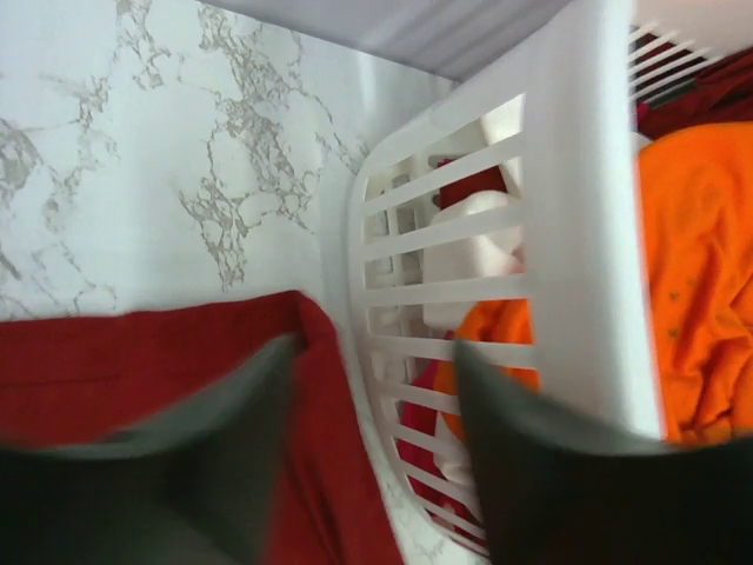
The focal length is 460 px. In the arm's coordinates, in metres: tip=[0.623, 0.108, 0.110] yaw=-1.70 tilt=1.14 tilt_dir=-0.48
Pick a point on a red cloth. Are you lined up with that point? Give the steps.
Red cloth: pixel (79, 377)
Going straight down, the gripper lands at: (257, 351)
Offset right in the picture ≈ -0.072 m
Offset up in the picture ≈ -0.010 m
Picture right, in the arm's axes = (cos(yaw), sin(yaw)) = (cos(-1.70), sin(-1.70)) = (-0.129, -0.992)
Picture up, in the arm's axes = (-sin(yaw), cos(yaw)) = (0.992, -0.129)
Move = offset right × picture right + offset up × picture up = -0.072 × (-0.129, -0.992) + (-0.010) × (0.992, -0.129) = (-0.001, 0.073) m
Goal = tip + move = (0.623, 0.108) + (-0.001, 0.073) = (0.622, 0.181) m
Distance to move = √((-0.001)² + 0.073²) = 0.073 m
Lined up (within 0.02 m)? 0.073 ≥ 0.02, so no
